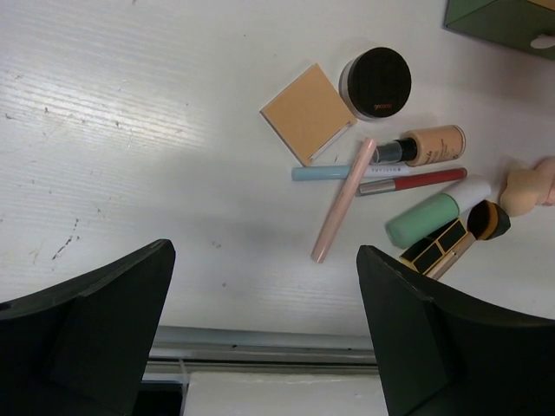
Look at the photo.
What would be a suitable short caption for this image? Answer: Cosmetics scattered on a white tabletop beneath a black gripper.
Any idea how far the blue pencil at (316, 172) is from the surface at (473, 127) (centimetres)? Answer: About 19.4 centimeters
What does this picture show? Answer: A gripper's two dark fingers reach over a scuffed white surface where makeup items such as a black-lidded jar, tubes, pencil-like sticks and a brush lie scattered.
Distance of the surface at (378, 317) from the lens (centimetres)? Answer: About 11.8 centimeters
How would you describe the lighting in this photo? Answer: Dim and uneven, with soft shadows
